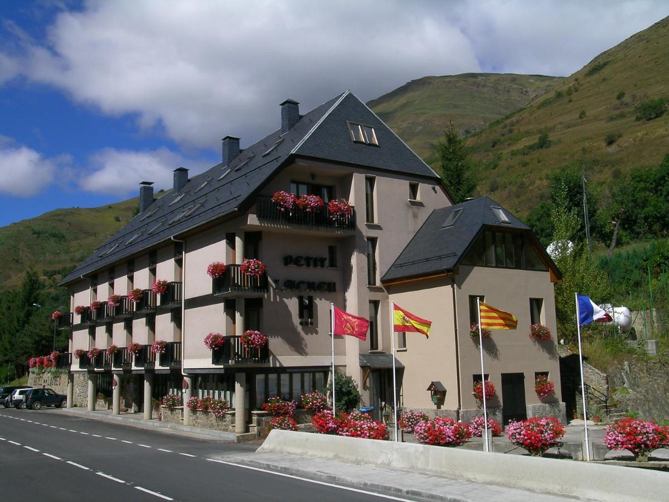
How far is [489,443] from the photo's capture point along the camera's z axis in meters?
17.6

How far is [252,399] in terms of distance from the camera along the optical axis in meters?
25.5

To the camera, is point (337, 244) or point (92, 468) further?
point (337, 244)

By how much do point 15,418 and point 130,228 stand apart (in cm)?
1435

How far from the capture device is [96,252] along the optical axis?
4806 cm

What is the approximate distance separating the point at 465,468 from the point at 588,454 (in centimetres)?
395

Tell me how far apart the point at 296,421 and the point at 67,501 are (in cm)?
1386

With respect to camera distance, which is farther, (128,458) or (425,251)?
(425,251)

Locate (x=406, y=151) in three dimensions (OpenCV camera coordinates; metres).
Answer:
(3.46, -4.78, 31.50)

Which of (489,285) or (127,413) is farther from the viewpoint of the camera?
(127,413)

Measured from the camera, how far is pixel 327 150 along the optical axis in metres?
28.2

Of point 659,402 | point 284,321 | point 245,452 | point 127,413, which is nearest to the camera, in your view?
point 245,452

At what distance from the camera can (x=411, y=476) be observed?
14414 mm

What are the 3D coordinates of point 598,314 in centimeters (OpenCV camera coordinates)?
(782, 187, 1930)

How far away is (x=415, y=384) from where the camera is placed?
26.8 meters

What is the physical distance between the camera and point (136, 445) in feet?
73.8

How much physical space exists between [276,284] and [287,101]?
38.9 feet

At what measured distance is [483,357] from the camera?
25.7m

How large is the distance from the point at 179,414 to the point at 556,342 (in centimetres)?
1743

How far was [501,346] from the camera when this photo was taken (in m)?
26.4

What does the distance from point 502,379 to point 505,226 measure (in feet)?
20.7

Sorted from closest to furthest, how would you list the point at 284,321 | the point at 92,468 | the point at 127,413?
the point at 92,468
the point at 284,321
the point at 127,413

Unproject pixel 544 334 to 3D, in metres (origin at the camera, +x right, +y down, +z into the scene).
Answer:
(8.85, 3.54, 27.48)
